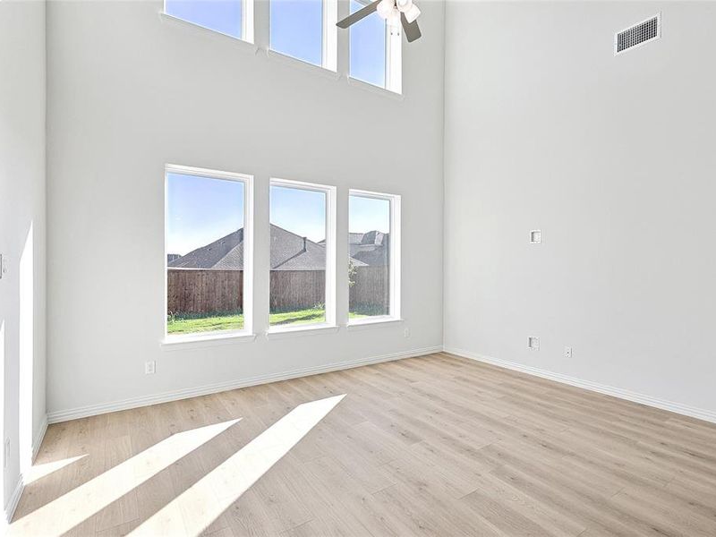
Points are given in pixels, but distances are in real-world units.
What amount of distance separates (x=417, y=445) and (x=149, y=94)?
3688mm

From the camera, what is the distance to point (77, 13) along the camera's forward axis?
3.22m

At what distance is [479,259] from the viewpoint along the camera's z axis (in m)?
5.04

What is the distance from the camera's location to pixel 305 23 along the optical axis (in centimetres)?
451

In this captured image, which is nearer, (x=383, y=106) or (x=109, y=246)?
(x=109, y=246)

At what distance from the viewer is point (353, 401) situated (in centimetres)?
359

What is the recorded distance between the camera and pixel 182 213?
3.78 metres

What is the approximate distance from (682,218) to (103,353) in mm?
5096

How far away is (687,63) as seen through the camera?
3228 millimetres

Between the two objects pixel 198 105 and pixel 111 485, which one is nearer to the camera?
pixel 111 485

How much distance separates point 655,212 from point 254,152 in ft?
12.7

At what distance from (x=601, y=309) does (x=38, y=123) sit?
16.5 feet

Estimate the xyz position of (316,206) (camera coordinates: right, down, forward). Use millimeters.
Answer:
(-484, -735, 4582)

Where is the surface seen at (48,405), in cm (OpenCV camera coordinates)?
(-244, 109, 314)

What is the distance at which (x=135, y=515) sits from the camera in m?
1.99

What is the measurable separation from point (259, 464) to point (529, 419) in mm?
2140

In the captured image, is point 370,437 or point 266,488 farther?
point 370,437

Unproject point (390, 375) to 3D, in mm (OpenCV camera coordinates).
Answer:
(380, 1221, 4400)

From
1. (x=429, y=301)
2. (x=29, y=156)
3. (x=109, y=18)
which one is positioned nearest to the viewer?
(x=29, y=156)

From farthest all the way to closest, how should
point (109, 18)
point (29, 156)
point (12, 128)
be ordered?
1. point (109, 18)
2. point (29, 156)
3. point (12, 128)

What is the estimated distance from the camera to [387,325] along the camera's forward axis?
5040 millimetres

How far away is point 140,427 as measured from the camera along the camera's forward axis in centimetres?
305

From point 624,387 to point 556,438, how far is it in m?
1.41
